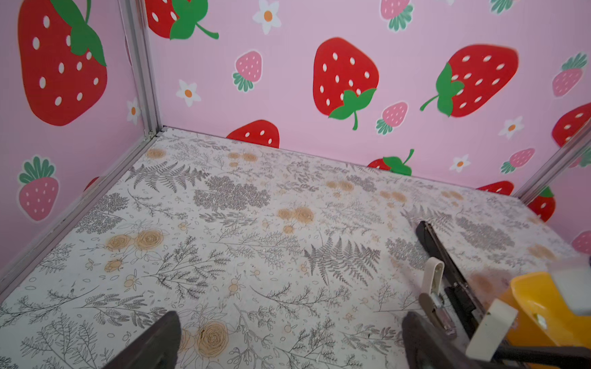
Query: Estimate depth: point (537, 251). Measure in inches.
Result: 22
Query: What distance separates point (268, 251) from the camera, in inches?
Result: 15
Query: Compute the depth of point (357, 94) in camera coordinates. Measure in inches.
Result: 24
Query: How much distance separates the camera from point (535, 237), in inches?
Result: 24
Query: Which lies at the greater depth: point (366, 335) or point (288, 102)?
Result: point (288, 102)
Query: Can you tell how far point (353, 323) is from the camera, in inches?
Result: 13
